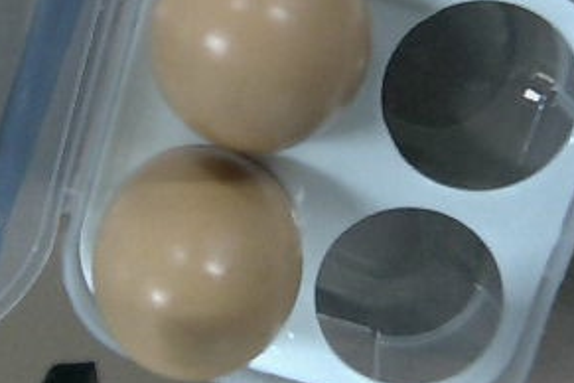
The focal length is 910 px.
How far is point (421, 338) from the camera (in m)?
0.219
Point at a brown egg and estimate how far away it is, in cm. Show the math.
Location: (196, 249)
Edges: (99, 231), (295, 296)
Apparent span = sqrt((295 - 99)^2 + (296 - 231)^2) = 206 px
Physical span ≈ 3.9 cm
Depth = focal length * physical span / apparent span = 910 * 3.9 / 206 = 17.2 cm
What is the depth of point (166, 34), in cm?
16.2
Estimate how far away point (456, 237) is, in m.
0.210
